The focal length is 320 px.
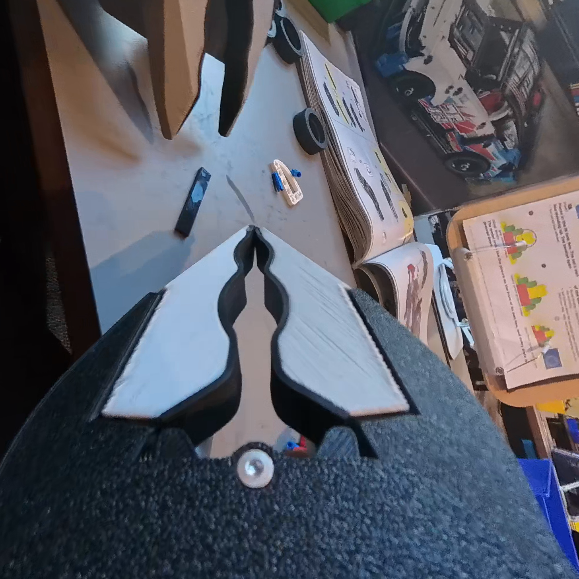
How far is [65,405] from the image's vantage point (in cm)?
6.3

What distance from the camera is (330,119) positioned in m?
0.327

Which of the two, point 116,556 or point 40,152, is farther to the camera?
point 40,152

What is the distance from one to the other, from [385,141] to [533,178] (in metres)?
0.205

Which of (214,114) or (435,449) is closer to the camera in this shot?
(435,449)

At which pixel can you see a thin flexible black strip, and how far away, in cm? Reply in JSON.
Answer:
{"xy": [239, 197], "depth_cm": 21.4}

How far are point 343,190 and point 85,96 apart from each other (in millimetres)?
249

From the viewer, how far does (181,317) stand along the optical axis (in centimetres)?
8.5

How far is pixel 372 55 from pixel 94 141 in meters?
0.548

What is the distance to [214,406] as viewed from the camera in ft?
0.230

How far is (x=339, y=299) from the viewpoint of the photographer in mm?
96

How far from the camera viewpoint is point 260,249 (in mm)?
124

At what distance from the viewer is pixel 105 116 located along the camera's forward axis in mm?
140

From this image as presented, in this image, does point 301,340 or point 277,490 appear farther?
point 301,340

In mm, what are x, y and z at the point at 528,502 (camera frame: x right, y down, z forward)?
(38, 33, 59)

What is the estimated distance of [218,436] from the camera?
0.168 meters

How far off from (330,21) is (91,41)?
421mm

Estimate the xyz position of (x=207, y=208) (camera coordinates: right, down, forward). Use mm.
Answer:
(-50, -50, 186)
